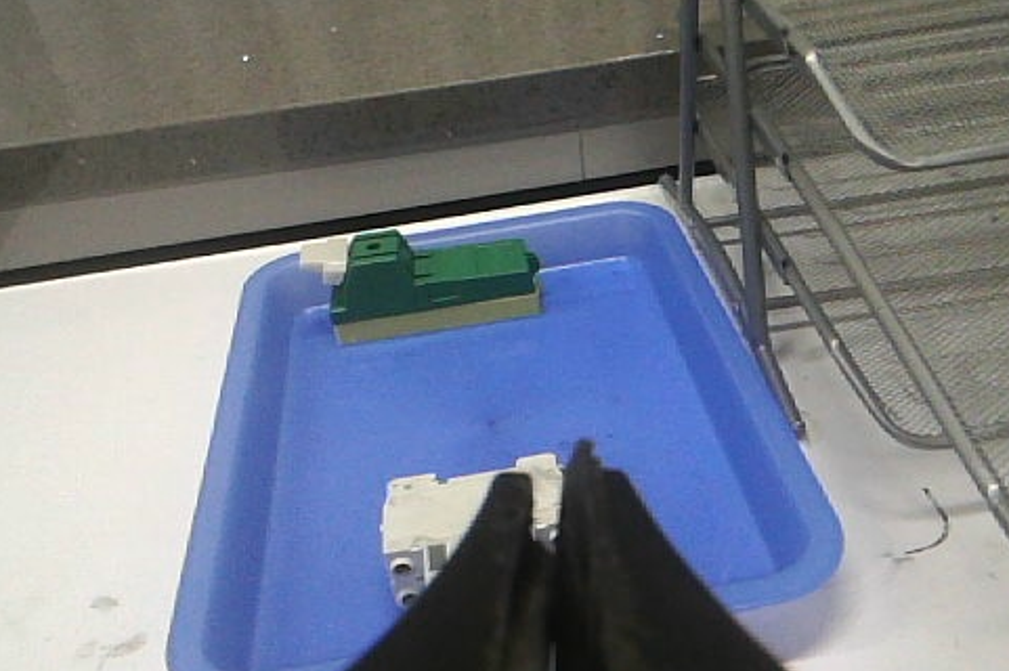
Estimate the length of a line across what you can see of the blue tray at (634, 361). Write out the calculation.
Real size ≈ 25.7 cm
Opposite edges: (202, 494), (764, 384)
Apparent size = sqrt((764 - 202)^2 + (494 - 384)^2) = 573 px
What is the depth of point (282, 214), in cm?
70.8
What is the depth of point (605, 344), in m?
0.56
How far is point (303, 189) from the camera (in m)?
0.70
